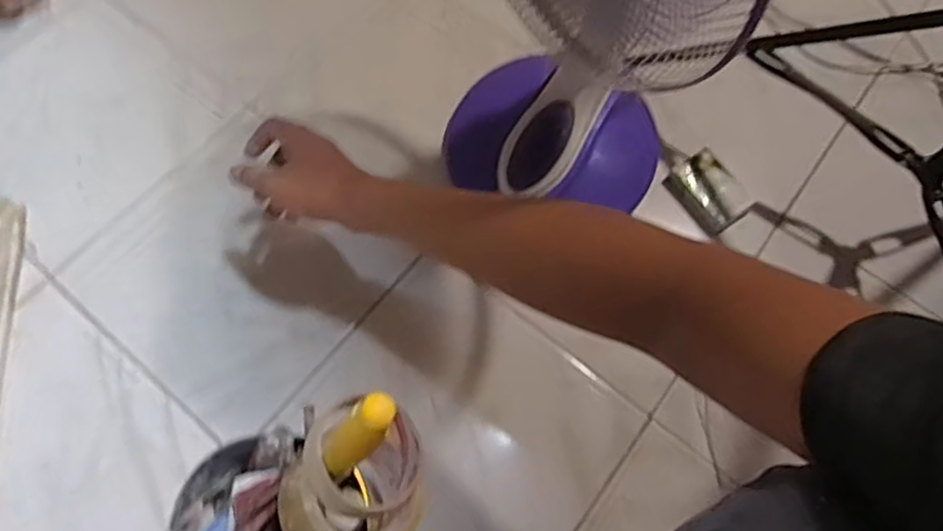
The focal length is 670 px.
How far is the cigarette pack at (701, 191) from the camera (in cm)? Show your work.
Edge pixels: (667, 145), (735, 224)
Actual size ≈ 12.5 cm
Apparent size = sqrt((735 - 667)^2 + (224 - 145)^2) = 104 px
Depth = focal length * actual size / apparent size = 670 * 12.5 / 104 = 80.5 cm
